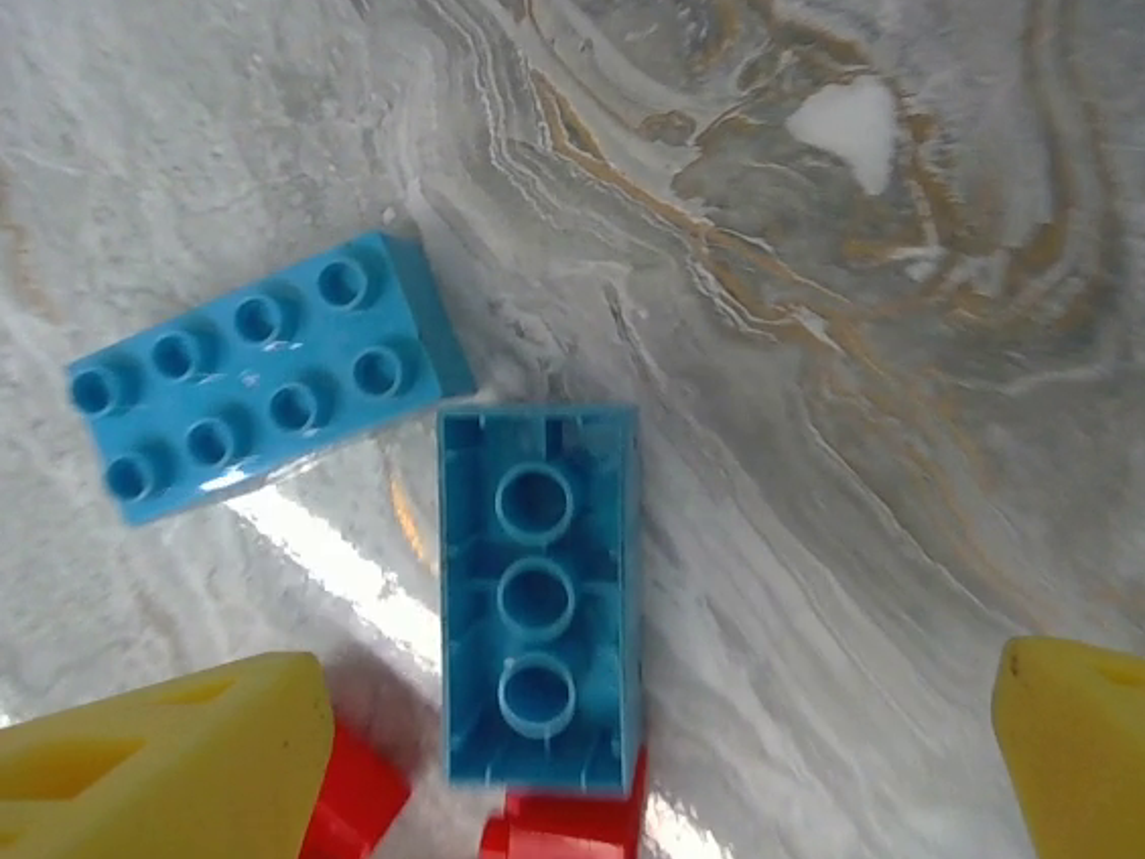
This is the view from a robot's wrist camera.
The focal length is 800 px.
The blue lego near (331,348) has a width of 3.0 cm.
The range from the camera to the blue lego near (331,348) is 13.6 cm.
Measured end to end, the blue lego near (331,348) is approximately 6.5 cm.
